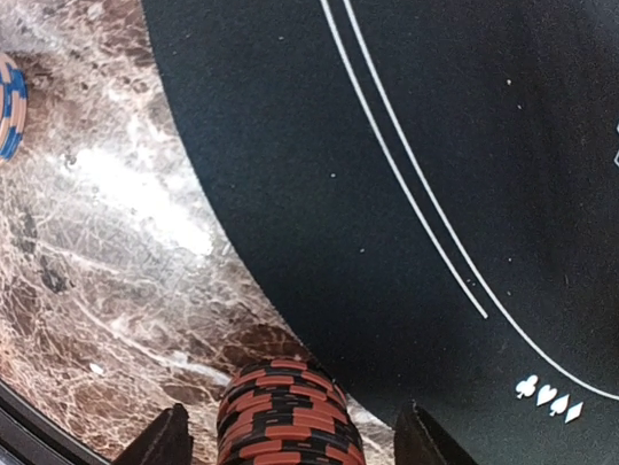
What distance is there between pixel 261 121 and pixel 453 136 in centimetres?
4.8

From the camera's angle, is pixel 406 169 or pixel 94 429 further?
pixel 94 429

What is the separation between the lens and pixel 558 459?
0.122 metres

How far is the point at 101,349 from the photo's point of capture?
0.110 metres

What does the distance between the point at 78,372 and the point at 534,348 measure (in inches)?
5.97

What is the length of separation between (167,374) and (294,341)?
0.042m

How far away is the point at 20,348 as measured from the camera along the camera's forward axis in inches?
4.37

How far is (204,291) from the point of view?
0.105 m

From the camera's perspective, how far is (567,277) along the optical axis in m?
0.102

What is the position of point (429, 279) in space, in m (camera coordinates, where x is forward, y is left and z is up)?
(0.102, -0.032, -0.013)

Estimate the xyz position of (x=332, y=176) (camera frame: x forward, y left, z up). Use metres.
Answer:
(0.096, -0.006, 0.014)

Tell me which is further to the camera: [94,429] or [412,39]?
[94,429]

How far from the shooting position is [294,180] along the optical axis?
0.096m

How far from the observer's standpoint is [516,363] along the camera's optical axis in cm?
10.9

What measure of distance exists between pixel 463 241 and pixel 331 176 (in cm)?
3.9

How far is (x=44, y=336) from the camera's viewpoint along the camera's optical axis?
4.31 inches

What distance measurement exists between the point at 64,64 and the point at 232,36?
50 millimetres

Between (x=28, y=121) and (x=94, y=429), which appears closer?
(x=28, y=121)

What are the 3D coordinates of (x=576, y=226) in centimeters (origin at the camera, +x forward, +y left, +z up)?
(9.9, -7.9, 0.2)

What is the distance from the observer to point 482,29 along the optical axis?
8.6 centimetres

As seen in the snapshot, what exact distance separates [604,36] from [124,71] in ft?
0.456
